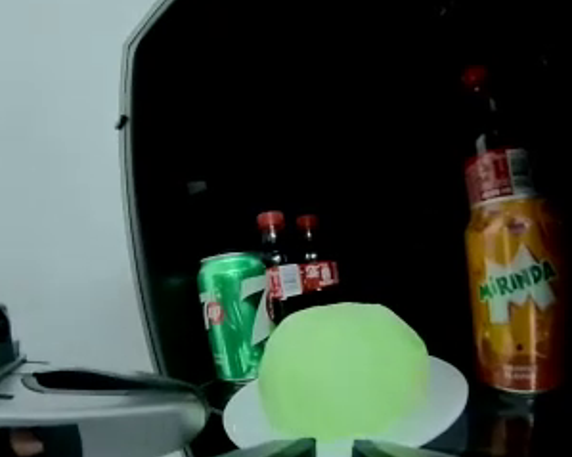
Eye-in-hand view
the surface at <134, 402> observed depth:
4 in
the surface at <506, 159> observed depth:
7 in
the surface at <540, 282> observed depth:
4 in
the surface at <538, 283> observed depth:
4 in
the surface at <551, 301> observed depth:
4 in
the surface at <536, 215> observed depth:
4 in
